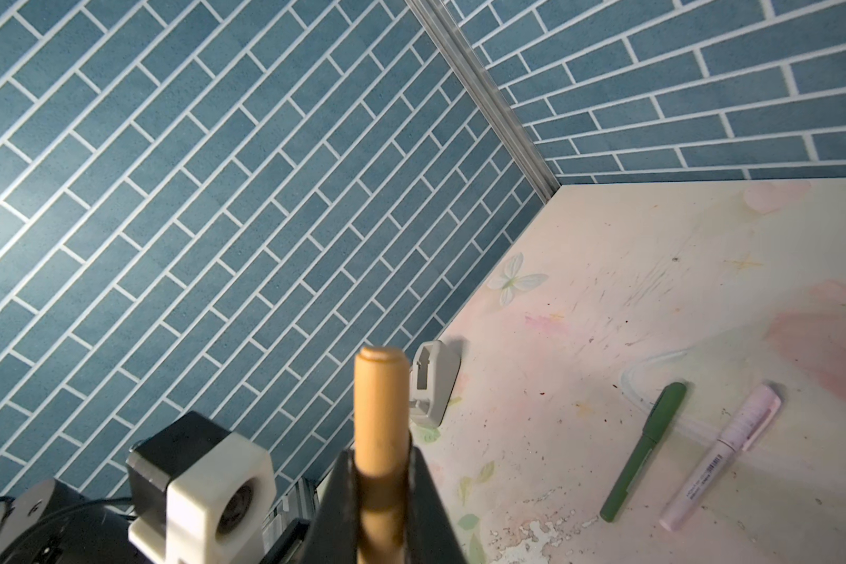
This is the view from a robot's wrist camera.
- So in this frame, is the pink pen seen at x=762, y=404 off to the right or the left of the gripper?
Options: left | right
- right
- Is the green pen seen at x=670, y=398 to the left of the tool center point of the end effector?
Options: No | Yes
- No
